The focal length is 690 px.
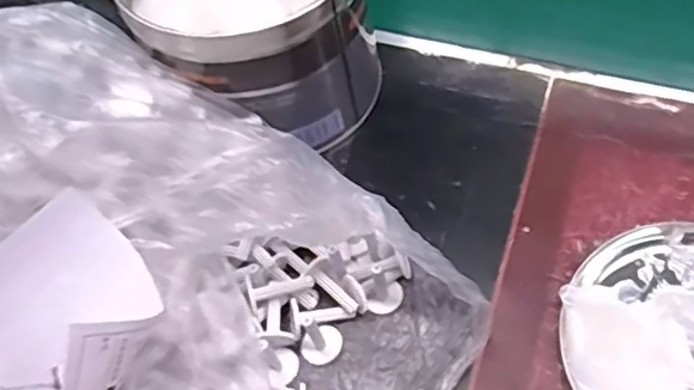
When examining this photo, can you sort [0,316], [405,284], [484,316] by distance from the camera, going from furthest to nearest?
[405,284]
[484,316]
[0,316]

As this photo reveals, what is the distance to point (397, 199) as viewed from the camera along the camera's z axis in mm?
387

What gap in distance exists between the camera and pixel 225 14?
0.408 m

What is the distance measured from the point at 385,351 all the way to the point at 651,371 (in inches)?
4.95

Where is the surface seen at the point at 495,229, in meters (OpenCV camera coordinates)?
(0.082, 0.019, 0.369)

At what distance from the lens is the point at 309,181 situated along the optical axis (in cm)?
31.0

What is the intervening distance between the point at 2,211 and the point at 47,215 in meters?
0.025

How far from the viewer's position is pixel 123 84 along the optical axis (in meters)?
0.347

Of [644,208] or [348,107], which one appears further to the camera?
[348,107]

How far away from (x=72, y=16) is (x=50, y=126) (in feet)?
0.326

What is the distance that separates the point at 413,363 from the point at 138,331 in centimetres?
13.2

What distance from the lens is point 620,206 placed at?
364mm

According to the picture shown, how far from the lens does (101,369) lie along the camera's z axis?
25.9cm

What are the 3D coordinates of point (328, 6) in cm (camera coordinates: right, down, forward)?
(-0.8, -9.4, 35.0)

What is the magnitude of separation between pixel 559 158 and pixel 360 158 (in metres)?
0.116

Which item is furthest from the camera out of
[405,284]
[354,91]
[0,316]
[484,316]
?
[354,91]

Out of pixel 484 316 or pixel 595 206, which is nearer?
pixel 484 316

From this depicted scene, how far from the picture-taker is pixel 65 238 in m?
0.296

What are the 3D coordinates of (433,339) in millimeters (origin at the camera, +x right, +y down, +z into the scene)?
(43, 71, 337)

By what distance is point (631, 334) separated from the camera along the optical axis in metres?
0.298

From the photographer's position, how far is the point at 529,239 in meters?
0.358

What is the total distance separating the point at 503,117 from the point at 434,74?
53 millimetres

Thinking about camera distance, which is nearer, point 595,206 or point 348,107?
point 595,206
